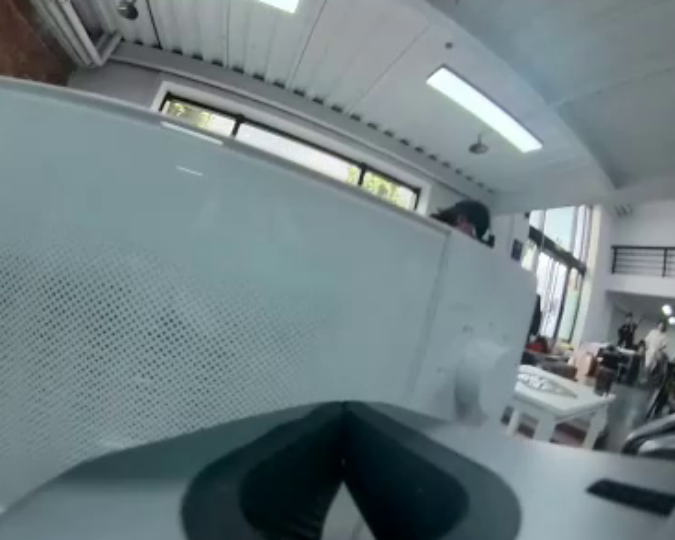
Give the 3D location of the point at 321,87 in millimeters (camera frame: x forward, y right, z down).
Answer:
(2515, -160, -1845)

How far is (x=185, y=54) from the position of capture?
2.217 m

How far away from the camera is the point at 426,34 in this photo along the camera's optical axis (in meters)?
1.595

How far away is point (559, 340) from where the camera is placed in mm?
4261

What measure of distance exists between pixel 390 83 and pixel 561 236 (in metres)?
4.225

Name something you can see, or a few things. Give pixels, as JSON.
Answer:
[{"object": "round knob", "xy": [476, 386]}]

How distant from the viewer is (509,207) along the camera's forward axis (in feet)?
11.763

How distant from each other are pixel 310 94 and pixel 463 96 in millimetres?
1652

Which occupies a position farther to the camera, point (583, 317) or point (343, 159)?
point (583, 317)

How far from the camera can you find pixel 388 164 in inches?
128.64

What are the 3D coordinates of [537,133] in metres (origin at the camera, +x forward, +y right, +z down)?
(2.203, 1.940, -1.333)

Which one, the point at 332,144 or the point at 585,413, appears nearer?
the point at 585,413

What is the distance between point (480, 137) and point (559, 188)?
1395 mm

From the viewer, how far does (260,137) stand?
293.2 cm

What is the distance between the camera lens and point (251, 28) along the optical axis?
184.9 centimetres

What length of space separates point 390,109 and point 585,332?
506.0 centimetres

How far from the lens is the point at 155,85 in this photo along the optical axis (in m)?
2.233

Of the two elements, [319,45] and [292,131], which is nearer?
[319,45]
